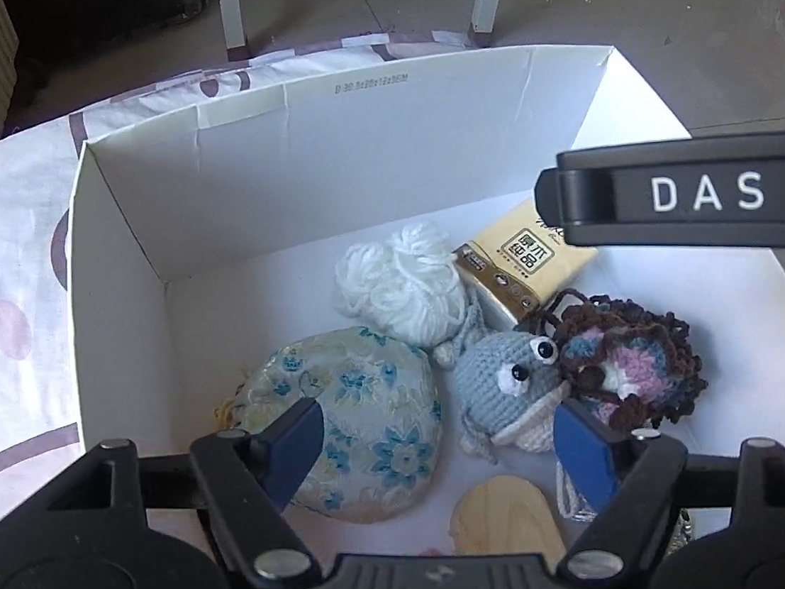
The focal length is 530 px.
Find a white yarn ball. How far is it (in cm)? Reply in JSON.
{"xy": [401, 287], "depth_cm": 24.4}
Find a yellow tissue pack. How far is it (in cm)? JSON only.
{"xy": [525, 266], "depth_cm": 27.2}
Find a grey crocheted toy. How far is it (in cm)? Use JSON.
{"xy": [511, 380], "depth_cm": 21.2}
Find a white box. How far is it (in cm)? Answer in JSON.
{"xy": [213, 167], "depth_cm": 21.4}
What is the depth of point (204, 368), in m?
0.248
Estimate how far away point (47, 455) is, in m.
0.211
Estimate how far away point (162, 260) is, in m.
0.250
